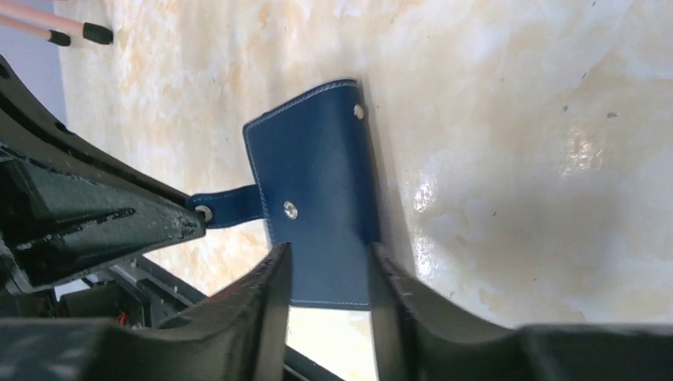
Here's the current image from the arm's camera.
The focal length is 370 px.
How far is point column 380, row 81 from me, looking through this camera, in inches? 6.6 inches
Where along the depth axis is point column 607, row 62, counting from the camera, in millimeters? 109 millimeters
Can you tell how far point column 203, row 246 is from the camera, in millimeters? 313 millimeters
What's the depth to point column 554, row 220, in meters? 0.123 meters
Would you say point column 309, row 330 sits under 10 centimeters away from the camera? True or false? false
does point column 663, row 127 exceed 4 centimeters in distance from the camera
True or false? true
